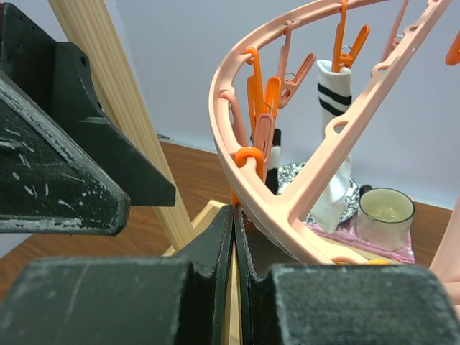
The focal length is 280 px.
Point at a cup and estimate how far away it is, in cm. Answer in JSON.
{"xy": [387, 210], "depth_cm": 52.5}
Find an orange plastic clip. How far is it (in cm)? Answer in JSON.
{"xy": [245, 152], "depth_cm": 11.8}
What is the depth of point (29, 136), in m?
0.079
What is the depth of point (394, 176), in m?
0.641
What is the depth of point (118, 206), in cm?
8.3
